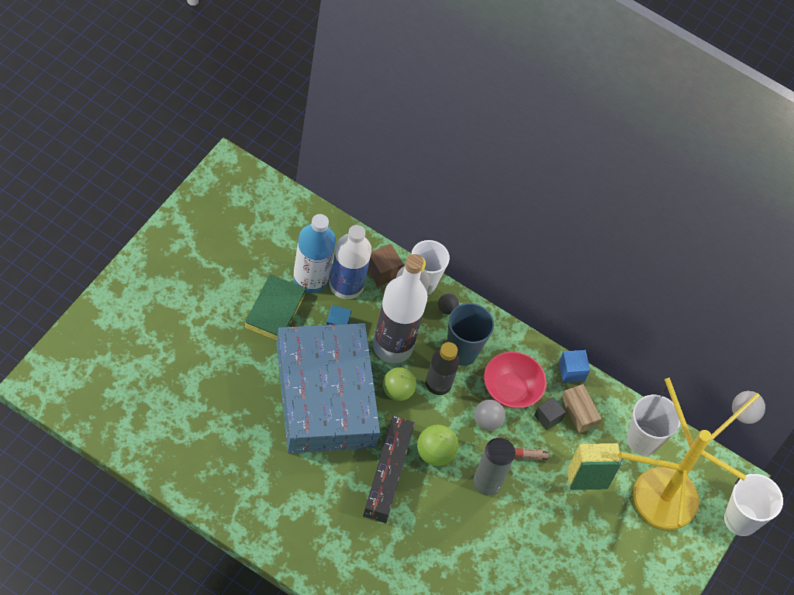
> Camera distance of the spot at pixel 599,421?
3.24 m
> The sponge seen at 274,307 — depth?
3.28 m
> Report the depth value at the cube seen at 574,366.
3.28 m
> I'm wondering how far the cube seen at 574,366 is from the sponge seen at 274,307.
0.56 m
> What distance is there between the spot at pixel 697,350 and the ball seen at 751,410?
0.69 m
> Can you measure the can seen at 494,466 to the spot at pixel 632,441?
0.26 m
